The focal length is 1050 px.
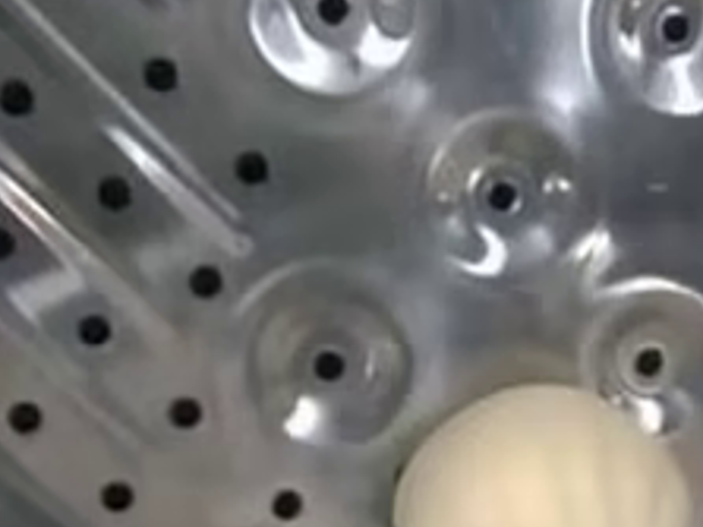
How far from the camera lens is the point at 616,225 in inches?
8.70

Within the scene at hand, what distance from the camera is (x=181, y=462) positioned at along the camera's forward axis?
0.729 ft

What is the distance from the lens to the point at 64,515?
22.1 centimetres

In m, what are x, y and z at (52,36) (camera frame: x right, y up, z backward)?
(-0.055, 0.042, -0.207)

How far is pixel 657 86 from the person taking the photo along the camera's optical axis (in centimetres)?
21.7

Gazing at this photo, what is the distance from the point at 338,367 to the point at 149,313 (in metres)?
0.040

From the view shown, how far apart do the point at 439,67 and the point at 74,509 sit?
11.7 centimetres

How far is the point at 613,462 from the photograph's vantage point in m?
0.225

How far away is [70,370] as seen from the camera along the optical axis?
0.714 feet

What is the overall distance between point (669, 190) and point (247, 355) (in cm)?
9.6

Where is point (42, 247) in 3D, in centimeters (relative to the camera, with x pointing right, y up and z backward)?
(-5.9, 0.3, -21.4)

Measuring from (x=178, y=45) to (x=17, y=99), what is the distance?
3.2 cm

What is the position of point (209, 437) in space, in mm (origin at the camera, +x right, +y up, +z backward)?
(-29, -36, -222)

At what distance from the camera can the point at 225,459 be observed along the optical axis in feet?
0.732

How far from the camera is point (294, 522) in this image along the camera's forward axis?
0.780 feet

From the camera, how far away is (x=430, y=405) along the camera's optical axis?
0.225 meters

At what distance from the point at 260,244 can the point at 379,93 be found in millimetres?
39

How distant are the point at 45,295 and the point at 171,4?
0.061 m
